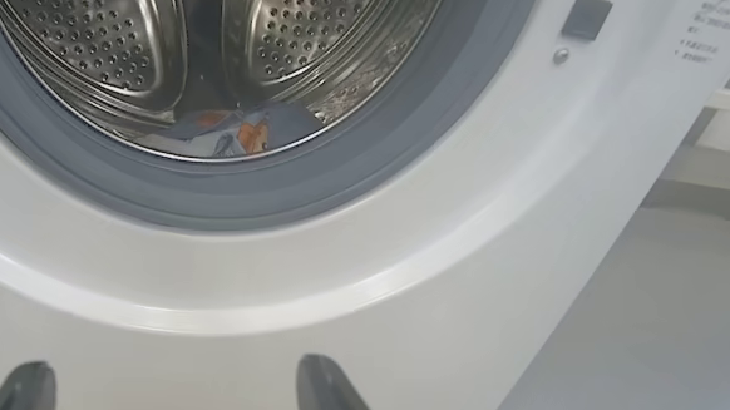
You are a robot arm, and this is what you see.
real distance point (386,271) to point (384,58) = 138 millimeters
point (369,162)–point (444,225) distance = 72 millimeters
point (384,58) z-depth = 408 millimeters
measured distance point (364,326) to point (163,161) = 180 millimeters
depth reading for point (284,194) = 389 millimeters
estimated depth of point (369,162) = 395 millimeters
